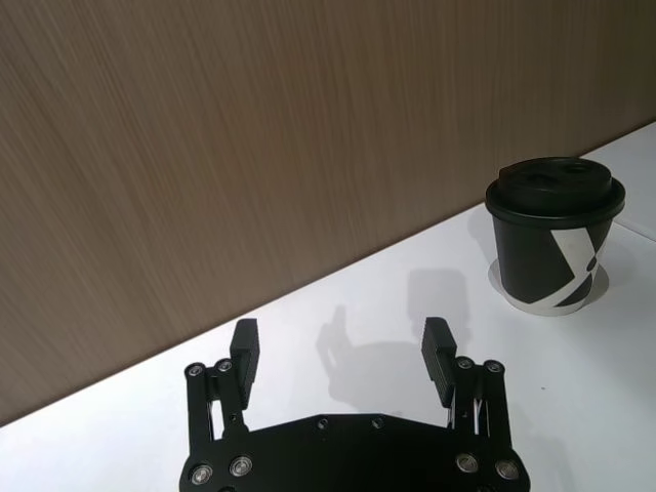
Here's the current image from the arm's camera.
The distance from the camera to the cup at (554,257) comes out to 28 cm.
Seen from the camera, the point at (439,289) lies at a depth of 37 cm.
The point at (489,103) has a depth from the camera of 45 cm.
In this photo, of the point at (218,328) and the point at (611,316), the more distant one is the point at (218,328).
Between the point at (301,116) and the point at (543,412), the one closer to the camera is the point at (543,412).
